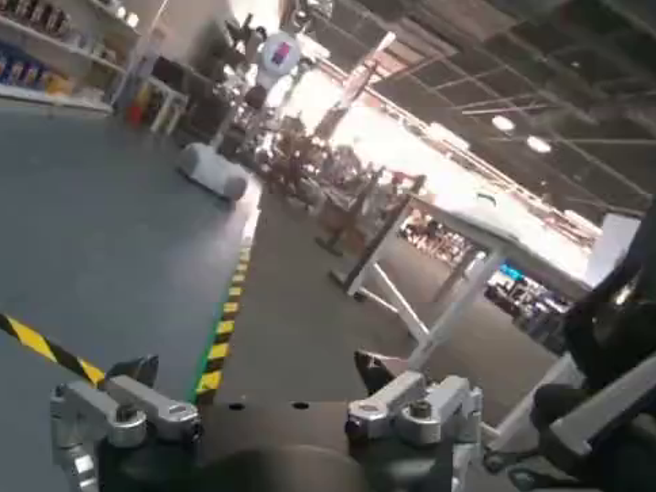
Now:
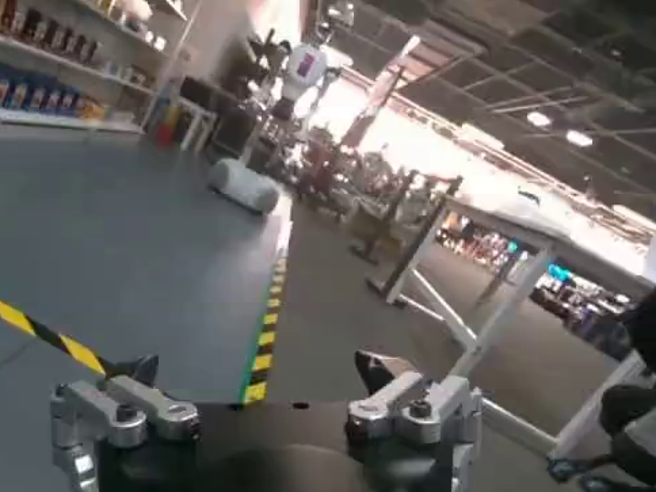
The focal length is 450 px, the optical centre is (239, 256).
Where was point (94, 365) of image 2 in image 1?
[42, 350]
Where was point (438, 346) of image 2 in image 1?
[394, 339]
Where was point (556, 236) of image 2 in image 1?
[508, 238]
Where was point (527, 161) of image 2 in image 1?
[490, 164]
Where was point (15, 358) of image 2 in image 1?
out of view
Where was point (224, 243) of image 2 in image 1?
[188, 229]
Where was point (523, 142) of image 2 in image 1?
[488, 145]
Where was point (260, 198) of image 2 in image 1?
[229, 185]
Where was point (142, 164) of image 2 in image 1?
[109, 144]
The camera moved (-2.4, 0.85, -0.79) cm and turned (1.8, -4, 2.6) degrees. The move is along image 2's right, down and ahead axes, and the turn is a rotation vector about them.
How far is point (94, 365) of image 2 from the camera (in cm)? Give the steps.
Match in image 1: (42, 350)
Lens distortion: small
Corrected for the turn = (42, 350) rotated by (-1.8, 4, -2.6) degrees = (82, 370)
Shift in x = 82 − 94 = -12 px
Pixels from centre = 82 − 239 = -157 px
Depth = (focal length × move right − pixels from centre × move ahead) / shift = (450 × (-2.4) − (-157) × (-0.79)) / (-12) = (-1080 − 124.03) / (-12) = -1204.03 / (-12) = 100.3 cm
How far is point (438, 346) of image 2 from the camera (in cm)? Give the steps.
Match in image 1: (394, 339)
Lens distortion: small
Corrected for the turn = (394, 339) rotated by (-1.8, 4, -2.6) degrees = (435, 348)
Shift in x = 435 − 438 = -3 px, too small to triangulate
Depth by eye ≈ 271.9 cm
